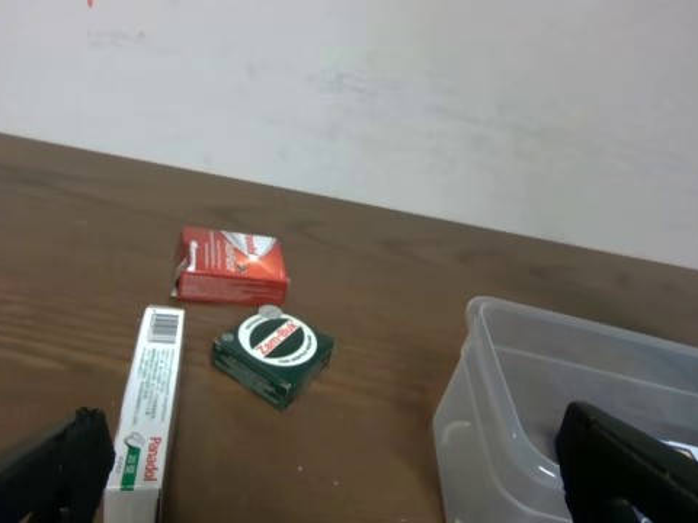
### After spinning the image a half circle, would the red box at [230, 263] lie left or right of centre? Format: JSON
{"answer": "right"}

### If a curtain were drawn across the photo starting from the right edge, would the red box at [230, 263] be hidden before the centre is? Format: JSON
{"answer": "no"}

